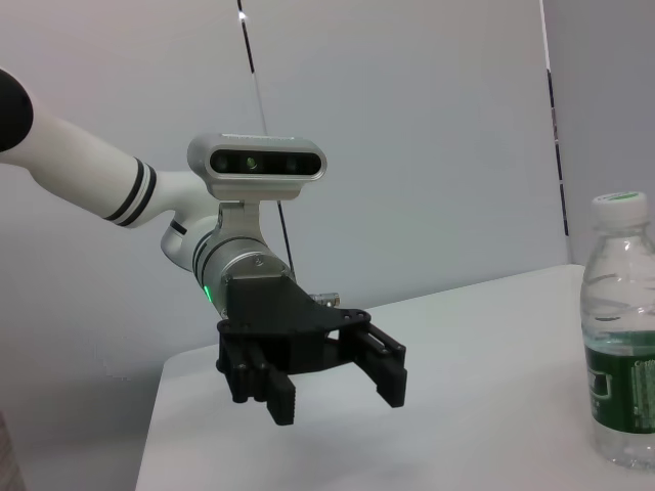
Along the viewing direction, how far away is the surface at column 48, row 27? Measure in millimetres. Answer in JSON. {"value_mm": 764}
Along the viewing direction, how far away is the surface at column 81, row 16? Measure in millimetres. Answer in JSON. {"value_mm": 767}
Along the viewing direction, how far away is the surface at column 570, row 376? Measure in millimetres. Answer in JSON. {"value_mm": 558}
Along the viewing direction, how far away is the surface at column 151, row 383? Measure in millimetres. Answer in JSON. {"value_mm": 846}
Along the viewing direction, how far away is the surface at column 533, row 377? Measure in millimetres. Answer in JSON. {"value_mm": 568}
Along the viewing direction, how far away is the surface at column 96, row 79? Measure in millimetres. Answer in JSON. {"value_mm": 781}
